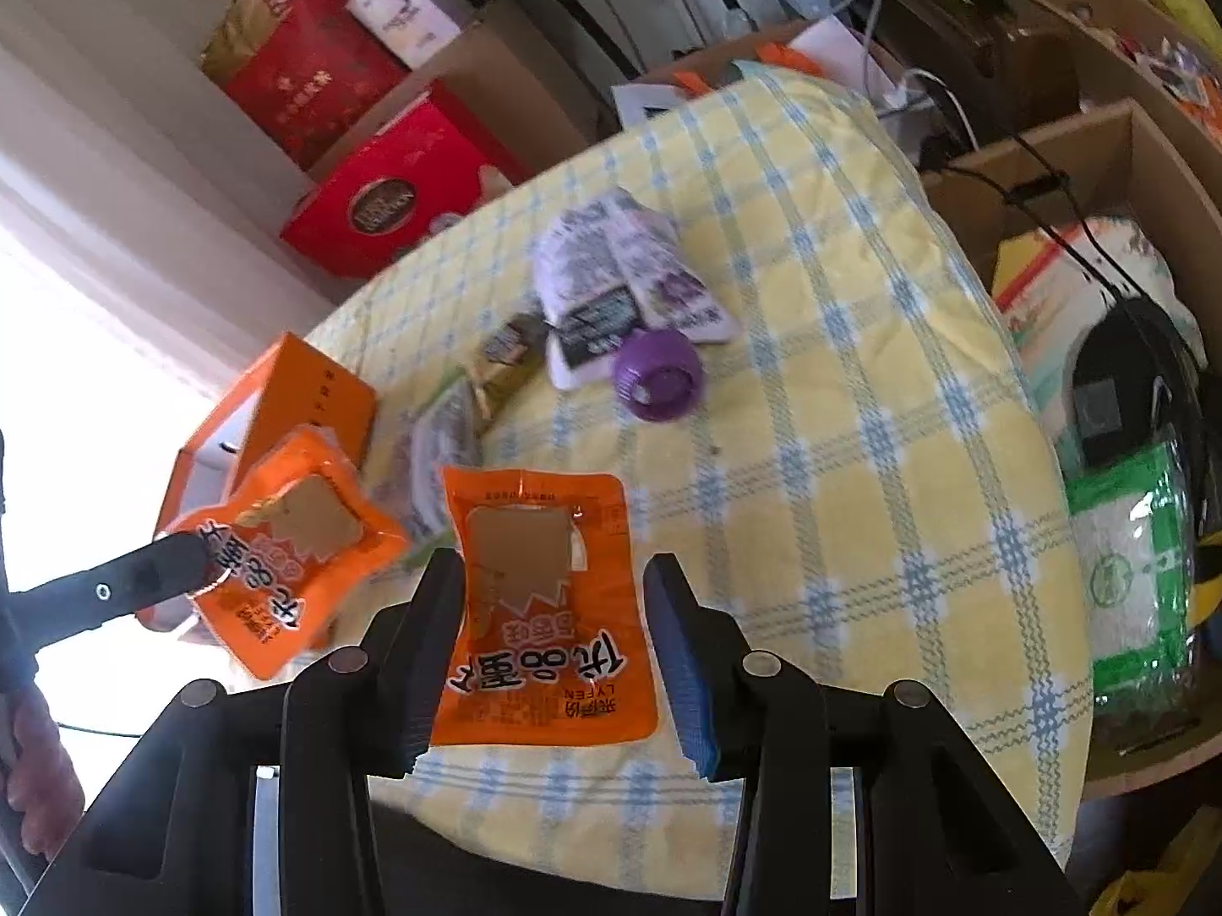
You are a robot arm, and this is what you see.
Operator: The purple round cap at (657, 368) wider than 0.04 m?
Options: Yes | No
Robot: No
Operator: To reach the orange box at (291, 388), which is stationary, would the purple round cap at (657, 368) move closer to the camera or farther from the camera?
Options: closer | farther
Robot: farther
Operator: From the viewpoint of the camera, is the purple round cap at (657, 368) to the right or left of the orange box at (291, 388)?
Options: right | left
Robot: right
